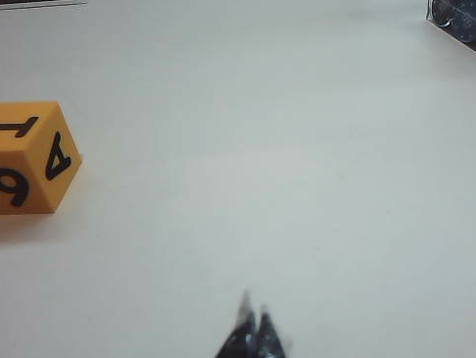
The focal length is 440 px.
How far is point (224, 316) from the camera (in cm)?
22.1
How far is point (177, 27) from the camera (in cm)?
49.2
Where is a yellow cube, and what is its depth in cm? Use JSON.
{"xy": [29, 154], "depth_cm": 25.2}
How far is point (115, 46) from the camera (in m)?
0.459
